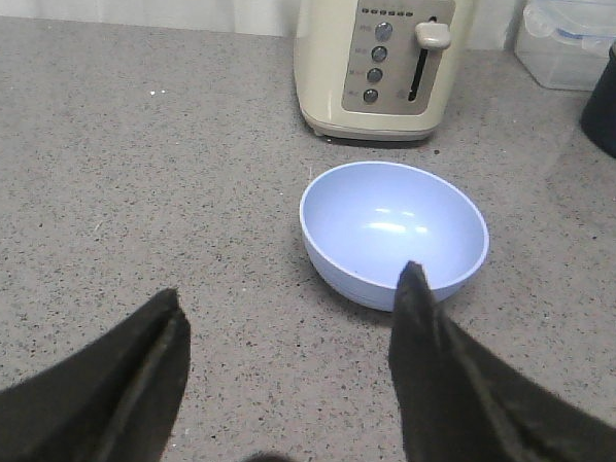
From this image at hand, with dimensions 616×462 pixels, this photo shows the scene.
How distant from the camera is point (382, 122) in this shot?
1.627 ft

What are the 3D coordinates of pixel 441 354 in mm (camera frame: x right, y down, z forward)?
(24, 22, 92)

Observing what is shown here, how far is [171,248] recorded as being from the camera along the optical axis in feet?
1.30

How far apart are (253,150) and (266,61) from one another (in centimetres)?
20.3

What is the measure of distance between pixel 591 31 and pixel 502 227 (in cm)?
33.3

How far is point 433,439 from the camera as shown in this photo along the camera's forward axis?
0.09 meters

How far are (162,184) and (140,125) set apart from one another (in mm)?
103

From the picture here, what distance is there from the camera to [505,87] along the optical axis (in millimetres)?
649

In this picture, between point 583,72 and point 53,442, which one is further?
point 583,72

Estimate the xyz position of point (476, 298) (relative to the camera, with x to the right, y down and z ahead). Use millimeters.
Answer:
(128, 51, 389)

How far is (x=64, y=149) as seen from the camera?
47.6 cm

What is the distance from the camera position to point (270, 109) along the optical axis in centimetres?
56.3

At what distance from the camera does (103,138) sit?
1.624 ft

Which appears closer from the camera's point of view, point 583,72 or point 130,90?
point 130,90

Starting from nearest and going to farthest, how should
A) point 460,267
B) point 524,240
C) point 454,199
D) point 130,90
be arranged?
point 460,267 → point 454,199 → point 524,240 → point 130,90

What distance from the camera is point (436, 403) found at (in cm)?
9.3

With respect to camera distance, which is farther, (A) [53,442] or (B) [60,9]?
(B) [60,9]

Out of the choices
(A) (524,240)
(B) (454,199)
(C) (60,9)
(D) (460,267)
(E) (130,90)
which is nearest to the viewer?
(D) (460,267)

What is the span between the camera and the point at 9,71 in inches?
22.51

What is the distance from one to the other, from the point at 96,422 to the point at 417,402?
2.32 inches

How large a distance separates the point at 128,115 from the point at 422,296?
1.612 feet

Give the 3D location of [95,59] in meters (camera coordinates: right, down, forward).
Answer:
(-0.260, -0.210, 0.612)

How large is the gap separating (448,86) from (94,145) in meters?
0.35
